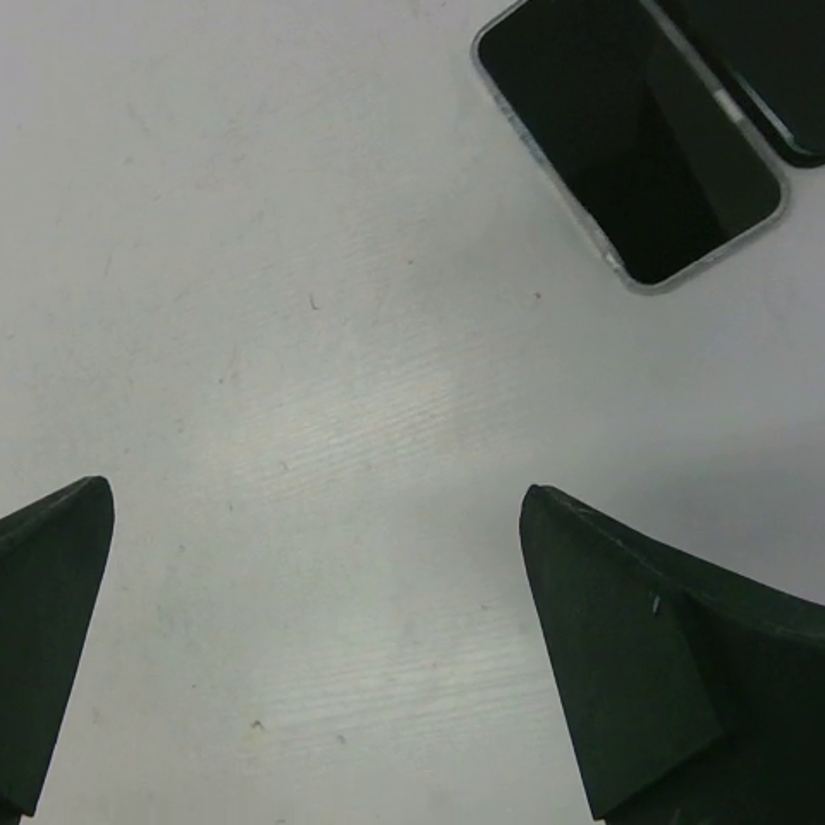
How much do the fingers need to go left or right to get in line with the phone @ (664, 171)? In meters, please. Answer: right: 0.149 meters
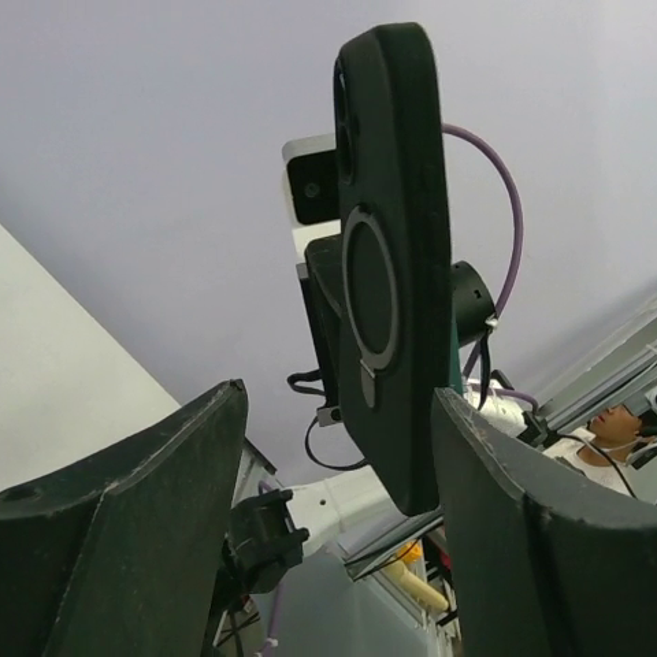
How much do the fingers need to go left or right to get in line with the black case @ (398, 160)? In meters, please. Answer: right: 0.016 meters
